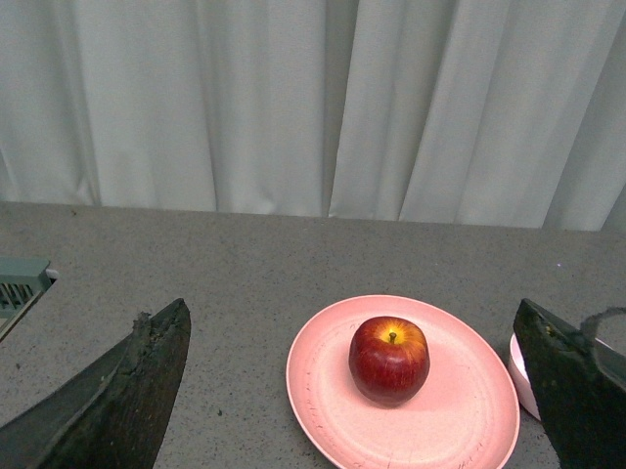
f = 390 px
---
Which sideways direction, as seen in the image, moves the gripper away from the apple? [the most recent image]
left
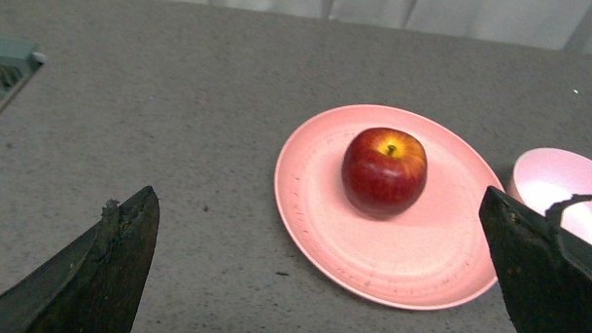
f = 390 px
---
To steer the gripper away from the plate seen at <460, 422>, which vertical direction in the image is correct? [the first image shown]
up
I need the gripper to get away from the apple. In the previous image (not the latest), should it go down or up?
up
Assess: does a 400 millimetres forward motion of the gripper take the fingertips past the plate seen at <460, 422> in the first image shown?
yes
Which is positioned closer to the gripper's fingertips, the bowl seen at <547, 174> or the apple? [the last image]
the apple
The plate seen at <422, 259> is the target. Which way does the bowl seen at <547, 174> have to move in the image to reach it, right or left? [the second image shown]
left
